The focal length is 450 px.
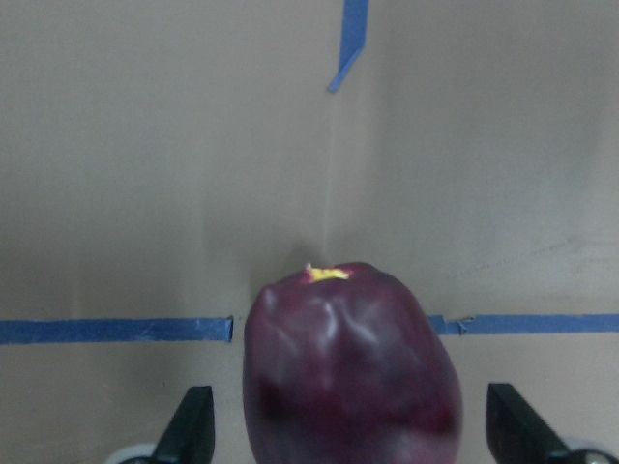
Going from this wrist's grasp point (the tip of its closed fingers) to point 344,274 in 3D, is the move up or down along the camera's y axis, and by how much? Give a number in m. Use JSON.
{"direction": "up", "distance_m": 0.041}

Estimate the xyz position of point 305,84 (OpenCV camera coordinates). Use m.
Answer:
(-0.003, -0.059, 0.176)

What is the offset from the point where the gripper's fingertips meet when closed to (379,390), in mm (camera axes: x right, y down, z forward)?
(13, 1, 8)

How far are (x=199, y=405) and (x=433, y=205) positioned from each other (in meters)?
0.124

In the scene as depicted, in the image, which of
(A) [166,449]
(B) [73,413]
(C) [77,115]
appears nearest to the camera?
(A) [166,449]

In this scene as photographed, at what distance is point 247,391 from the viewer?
17.8 cm

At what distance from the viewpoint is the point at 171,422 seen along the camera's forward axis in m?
0.123

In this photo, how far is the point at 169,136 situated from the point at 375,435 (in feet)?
0.448

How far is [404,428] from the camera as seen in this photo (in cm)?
17.2

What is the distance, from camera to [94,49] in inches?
6.30

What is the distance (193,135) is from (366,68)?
7.3 centimetres

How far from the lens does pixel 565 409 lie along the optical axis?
0.232m

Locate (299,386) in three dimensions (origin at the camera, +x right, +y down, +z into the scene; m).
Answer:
(-0.005, 0.056, 0.166)

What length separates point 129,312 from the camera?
0.595 ft

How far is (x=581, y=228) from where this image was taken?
21.2cm

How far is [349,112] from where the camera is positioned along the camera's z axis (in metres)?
0.181

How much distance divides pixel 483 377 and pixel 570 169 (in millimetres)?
106

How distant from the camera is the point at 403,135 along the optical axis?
0.187 metres

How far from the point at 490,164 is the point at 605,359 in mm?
124

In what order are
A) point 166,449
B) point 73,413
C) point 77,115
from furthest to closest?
point 73,413 → point 77,115 → point 166,449

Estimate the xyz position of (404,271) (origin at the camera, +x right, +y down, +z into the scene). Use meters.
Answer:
(0.041, 0.017, 0.200)

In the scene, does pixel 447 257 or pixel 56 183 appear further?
pixel 447 257

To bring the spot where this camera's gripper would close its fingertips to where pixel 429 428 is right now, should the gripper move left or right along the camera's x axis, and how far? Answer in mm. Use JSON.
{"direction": "right", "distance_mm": 34}

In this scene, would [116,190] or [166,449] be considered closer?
[166,449]

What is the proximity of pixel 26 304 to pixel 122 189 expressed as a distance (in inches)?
2.30

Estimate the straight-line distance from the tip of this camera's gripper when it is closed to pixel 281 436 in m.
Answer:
0.031

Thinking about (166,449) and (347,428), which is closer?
(166,449)
